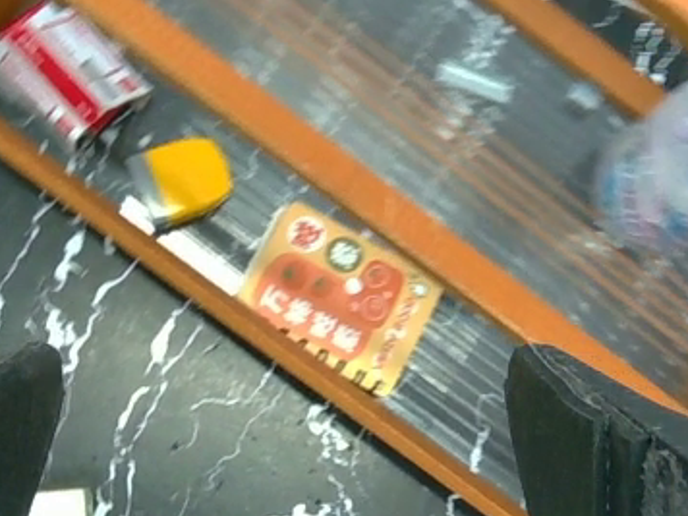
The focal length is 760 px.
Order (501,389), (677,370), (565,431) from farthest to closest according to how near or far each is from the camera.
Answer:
(501,389) → (677,370) → (565,431)

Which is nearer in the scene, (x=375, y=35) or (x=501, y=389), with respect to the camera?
(x=375, y=35)

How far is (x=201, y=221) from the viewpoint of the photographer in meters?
0.45

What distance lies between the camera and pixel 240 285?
0.45 metres

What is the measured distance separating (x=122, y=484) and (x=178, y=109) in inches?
8.78

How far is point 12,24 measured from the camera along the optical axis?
1.426ft

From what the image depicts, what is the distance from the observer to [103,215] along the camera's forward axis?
41.0cm

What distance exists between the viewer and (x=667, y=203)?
30.5 centimetres

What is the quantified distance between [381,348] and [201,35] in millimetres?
208

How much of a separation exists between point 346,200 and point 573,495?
7.99 inches

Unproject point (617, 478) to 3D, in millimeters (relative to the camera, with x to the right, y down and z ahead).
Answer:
(35, 28, 97)

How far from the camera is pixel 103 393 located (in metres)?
0.42

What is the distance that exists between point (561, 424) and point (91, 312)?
357 millimetres

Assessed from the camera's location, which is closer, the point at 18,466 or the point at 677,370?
the point at 18,466

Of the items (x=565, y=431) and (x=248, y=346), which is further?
(x=248, y=346)

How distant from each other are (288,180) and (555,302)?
0.20 m

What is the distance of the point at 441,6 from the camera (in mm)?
347

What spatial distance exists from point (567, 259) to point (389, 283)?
0.460 ft

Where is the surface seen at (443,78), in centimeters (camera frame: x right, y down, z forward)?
(4.4, -7.9, 33.9)

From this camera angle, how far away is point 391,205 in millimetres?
308

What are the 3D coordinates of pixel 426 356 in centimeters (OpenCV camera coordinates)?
(5.0, 6.0, 46.5)

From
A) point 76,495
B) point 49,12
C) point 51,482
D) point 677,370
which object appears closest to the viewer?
point 677,370

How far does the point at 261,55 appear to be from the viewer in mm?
323
